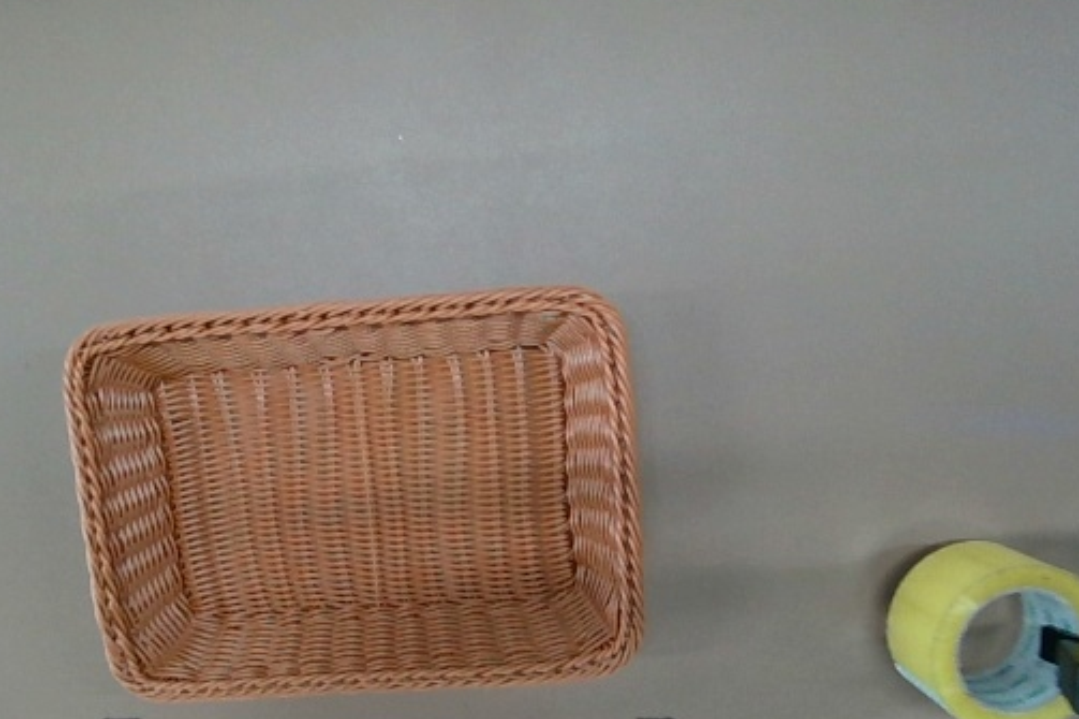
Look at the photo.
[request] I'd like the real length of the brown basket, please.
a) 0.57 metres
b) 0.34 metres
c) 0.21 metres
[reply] b) 0.34 metres
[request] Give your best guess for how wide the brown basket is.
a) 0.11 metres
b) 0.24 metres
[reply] b) 0.24 metres
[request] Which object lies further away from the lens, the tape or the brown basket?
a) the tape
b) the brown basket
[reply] a) the tape
